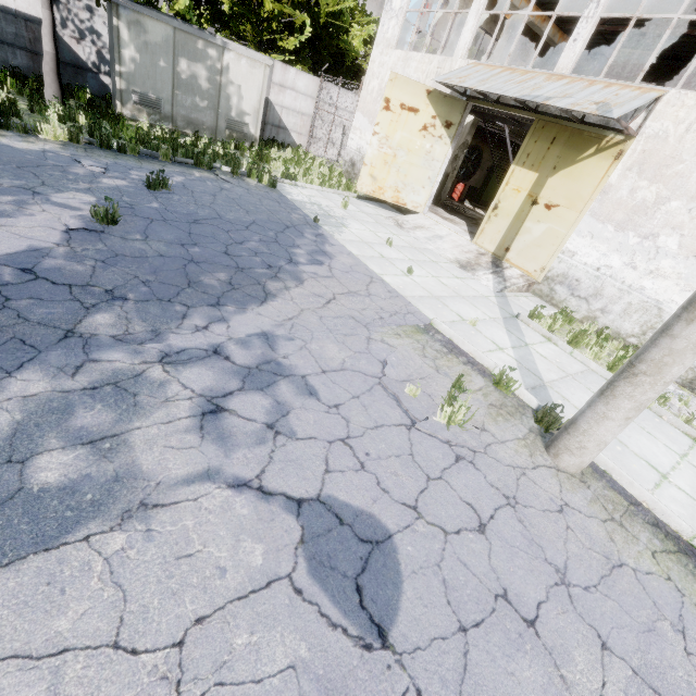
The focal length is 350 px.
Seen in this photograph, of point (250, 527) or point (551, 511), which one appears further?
point (551, 511)

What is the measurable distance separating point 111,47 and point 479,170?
20.0 meters

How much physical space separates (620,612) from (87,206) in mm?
9245

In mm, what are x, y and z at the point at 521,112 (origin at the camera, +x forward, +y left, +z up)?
(10602, -5284, 7173)

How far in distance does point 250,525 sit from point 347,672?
113 centimetres

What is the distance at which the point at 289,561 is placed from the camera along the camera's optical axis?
8.48 ft

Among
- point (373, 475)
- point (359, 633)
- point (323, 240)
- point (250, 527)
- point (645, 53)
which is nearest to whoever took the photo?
point (359, 633)

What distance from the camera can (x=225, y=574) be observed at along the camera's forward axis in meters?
2.39

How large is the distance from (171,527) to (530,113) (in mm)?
13276

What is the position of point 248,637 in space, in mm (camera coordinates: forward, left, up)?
(2162, 618, -1801)

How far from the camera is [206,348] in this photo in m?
4.20

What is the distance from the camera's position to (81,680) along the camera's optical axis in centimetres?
182

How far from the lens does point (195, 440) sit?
3150mm

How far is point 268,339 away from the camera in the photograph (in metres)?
4.72

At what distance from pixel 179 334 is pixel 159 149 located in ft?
30.3

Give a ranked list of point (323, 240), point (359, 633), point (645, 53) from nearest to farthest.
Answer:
point (359, 633)
point (323, 240)
point (645, 53)

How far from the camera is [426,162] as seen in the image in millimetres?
13031

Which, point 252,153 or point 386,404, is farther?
point 252,153

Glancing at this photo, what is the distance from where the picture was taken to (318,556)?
2.68 metres

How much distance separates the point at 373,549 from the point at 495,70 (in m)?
13.6

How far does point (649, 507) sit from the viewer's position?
429 cm

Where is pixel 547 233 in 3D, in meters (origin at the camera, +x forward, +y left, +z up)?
(10.31, -5.91, 3.40)
